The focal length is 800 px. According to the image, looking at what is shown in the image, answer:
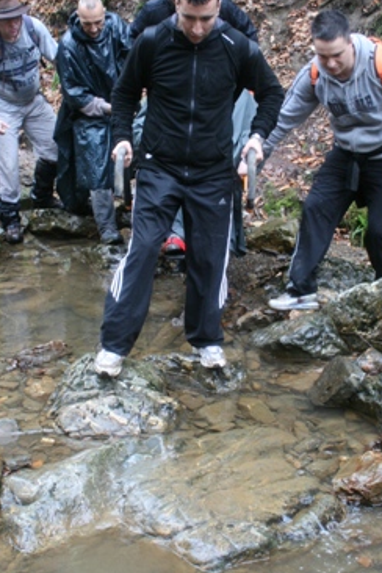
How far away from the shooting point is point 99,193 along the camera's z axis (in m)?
7.38

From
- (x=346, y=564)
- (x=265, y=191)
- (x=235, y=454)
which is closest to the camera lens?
(x=346, y=564)

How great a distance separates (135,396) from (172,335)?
3.88ft

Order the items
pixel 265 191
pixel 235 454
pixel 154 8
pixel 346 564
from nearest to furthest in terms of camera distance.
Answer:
pixel 346 564 < pixel 235 454 < pixel 154 8 < pixel 265 191

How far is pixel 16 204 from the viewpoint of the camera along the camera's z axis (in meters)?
7.74

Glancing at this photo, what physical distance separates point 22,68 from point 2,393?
3458 mm

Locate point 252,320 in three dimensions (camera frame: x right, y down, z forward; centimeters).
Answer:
(45, 24, 583)

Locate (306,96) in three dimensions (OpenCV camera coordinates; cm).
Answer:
(75, -125, 522)

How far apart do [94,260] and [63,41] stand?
1.92 metres

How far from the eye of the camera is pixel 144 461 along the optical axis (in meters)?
4.14

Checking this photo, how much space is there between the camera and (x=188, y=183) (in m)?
4.58

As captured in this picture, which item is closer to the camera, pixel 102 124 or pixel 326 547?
pixel 326 547

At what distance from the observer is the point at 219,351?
498 cm

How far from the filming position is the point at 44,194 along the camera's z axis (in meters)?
8.09

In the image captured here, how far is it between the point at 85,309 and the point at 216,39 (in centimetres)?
266

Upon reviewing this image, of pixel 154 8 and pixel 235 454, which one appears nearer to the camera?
pixel 235 454

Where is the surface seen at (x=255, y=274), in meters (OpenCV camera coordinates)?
(0.54, -0.10, 6.62)

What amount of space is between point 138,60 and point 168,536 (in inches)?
98.4

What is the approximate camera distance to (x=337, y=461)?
4166mm

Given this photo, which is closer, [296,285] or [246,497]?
[246,497]

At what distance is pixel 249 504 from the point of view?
372cm

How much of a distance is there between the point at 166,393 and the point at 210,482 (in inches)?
37.8

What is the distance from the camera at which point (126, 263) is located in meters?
4.53
